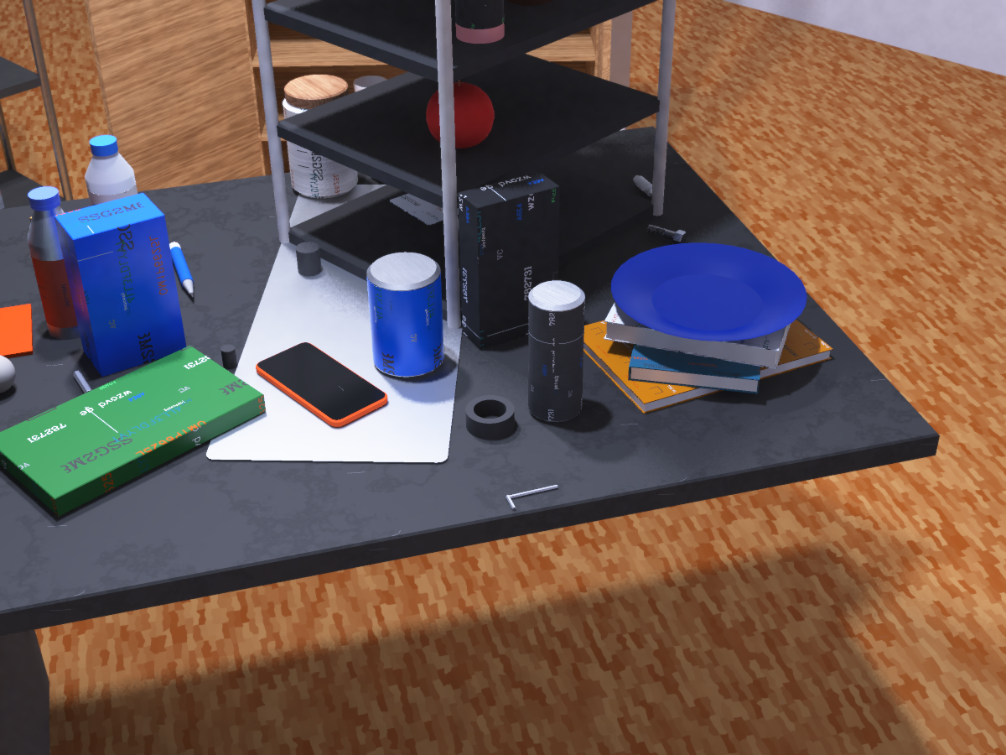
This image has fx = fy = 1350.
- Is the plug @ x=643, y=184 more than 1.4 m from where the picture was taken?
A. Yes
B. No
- A
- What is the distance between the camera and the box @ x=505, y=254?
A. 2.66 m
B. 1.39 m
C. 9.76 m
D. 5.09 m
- B
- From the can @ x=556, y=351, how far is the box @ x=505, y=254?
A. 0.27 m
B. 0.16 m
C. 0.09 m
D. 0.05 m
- B
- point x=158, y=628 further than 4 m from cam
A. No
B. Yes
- A
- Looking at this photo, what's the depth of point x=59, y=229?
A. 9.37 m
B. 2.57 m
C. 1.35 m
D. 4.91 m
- C
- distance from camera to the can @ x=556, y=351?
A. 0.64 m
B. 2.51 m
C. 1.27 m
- C
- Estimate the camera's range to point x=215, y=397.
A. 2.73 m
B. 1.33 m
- B
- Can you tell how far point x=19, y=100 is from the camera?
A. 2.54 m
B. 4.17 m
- B
